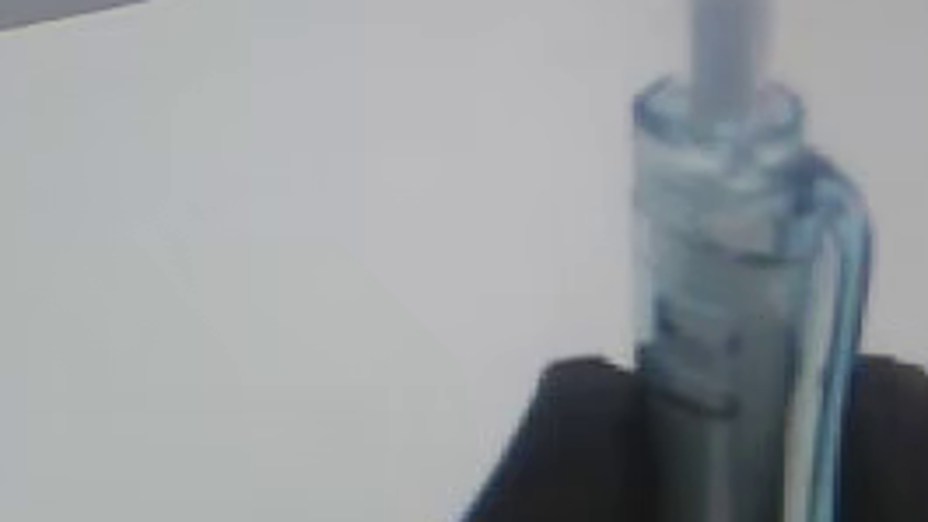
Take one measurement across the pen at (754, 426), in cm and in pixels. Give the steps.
True size ≈ 1.2 cm
Endpoints: (648, 425), (837, 427)
Size in the image = √((837 - 648)² + (427 - 425)²) = 189 px
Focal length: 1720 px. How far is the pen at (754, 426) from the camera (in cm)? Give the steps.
Distance from the camera = focal length × true size / size in the image = 1720 × 1.2 / 189 = 10.9 cm
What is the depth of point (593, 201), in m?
0.68
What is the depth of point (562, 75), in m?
0.79
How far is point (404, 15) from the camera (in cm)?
85.7
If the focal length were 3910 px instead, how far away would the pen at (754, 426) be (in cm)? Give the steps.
Distance from the camera = focal length × true size / size in the image = 3910 × 1.2 / 189 = 24.8 cm
